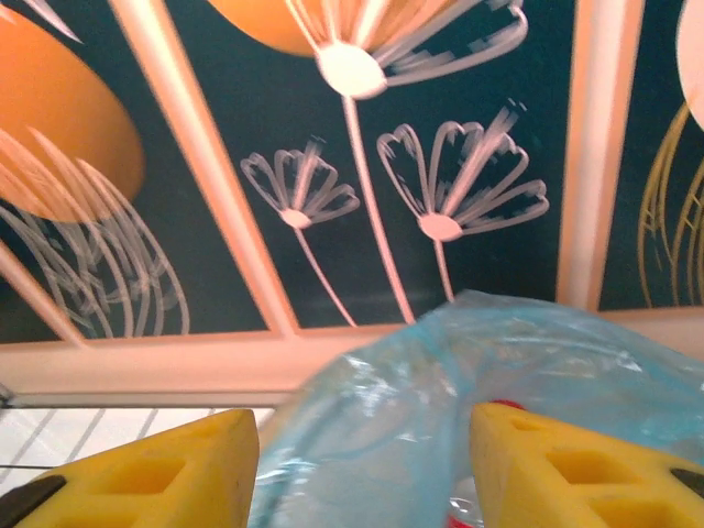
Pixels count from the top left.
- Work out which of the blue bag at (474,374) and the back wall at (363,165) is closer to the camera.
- the blue bag
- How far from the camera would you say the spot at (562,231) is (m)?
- 0.419 m
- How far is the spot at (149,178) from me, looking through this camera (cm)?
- 45.1 cm
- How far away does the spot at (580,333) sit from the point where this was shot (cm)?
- 25.0 cm
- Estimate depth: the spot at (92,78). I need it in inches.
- 15.4 in
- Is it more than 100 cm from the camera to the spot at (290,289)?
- no
